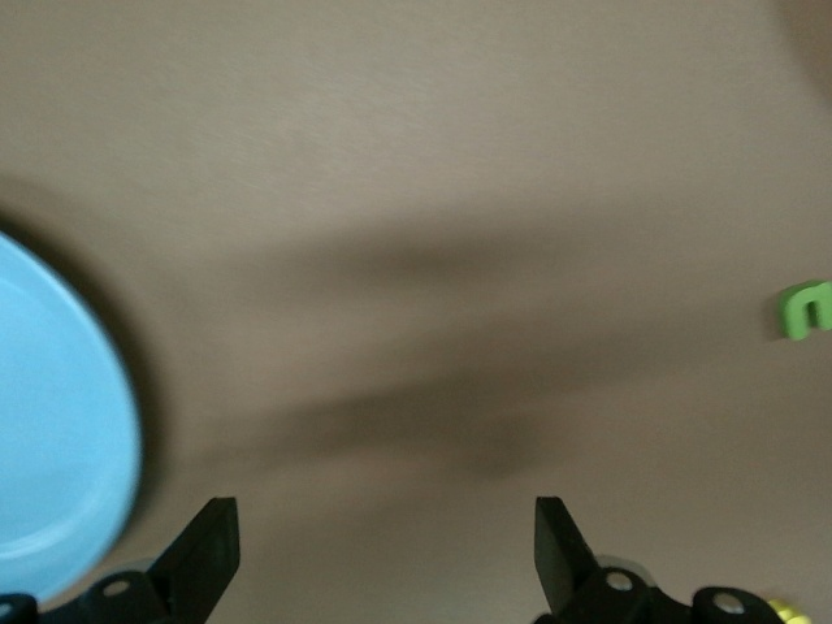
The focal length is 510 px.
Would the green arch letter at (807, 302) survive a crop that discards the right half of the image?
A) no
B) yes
A) no
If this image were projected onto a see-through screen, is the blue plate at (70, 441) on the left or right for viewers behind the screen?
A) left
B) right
B) right
